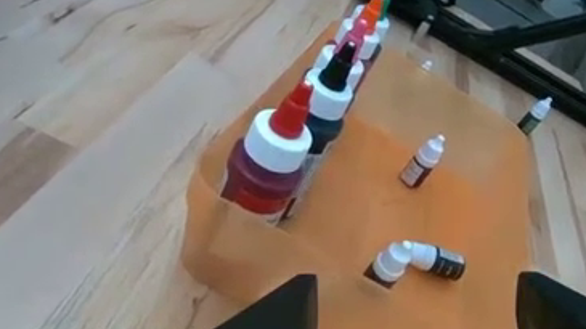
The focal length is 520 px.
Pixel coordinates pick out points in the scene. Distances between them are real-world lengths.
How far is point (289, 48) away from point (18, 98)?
0.248 metres

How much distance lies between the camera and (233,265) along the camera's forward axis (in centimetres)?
25.9

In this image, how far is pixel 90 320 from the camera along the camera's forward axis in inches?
9.59

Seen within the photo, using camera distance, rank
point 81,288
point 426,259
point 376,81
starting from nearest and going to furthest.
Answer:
point 81,288, point 426,259, point 376,81

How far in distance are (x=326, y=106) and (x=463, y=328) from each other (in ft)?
0.561

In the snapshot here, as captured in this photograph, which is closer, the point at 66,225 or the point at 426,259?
the point at 66,225

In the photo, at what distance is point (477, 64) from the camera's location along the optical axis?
70.8 cm

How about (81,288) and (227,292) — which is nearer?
(81,288)

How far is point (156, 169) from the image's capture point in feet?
1.077

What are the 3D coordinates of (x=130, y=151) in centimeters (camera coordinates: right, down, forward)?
(-9.5, -0.7, 33.0)

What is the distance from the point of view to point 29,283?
24.7 centimetres

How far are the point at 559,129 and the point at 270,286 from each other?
55.5 cm

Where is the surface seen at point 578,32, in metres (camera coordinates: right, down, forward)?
(0.372, -0.174, 0.644)

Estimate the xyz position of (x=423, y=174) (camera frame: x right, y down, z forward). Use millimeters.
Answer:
(104, 8, 408)

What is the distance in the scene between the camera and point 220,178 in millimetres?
250

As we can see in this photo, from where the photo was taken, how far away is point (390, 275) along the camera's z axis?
291 millimetres

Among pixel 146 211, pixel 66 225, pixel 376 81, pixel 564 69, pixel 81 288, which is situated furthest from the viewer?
pixel 564 69

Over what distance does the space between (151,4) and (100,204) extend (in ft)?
0.756

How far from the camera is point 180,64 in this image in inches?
16.45

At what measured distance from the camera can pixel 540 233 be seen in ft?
1.463

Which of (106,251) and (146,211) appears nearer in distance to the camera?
(106,251)

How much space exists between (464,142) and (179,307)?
0.939 feet

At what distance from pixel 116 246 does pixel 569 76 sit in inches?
27.50
